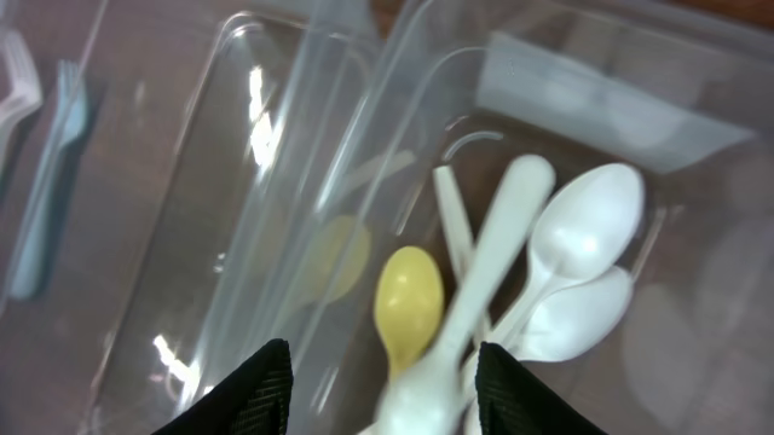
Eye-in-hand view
Prompt: Suppose the picture is drawn on a screen starting at its bottom row. Which shows up first, the white utensil handle at column 525, row 187 or the white spoon at column 420, row 409?
(A) the white utensil handle (B) the white spoon
Response: B

Prompt: If a waterline drawn on the image rose steadily from its bottom edge, which of the white spoon at column 420, row 409 or the yellow spoon at column 409, row 290 would it reach first?
(A) the yellow spoon (B) the white spoon
Response: B

Prompt: If y counts upward from the bottom of the image, does max(y of the white utensil handle at column 525, row 187, y of the yellow spoon at column 409, row 290) equal the y of the white utensil handle at column 525, row 187?
(A) no (B) yes
Response: B

